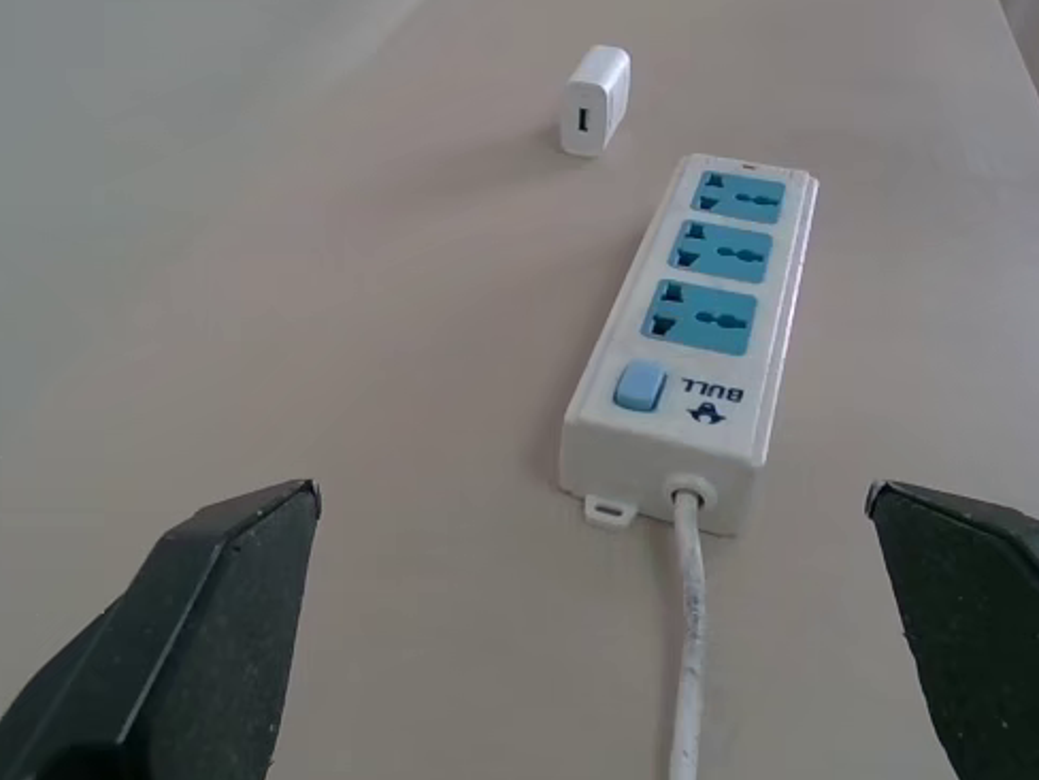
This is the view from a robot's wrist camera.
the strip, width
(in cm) Approximately 5.7 cm.
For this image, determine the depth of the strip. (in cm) Approximately 26.4 cm.
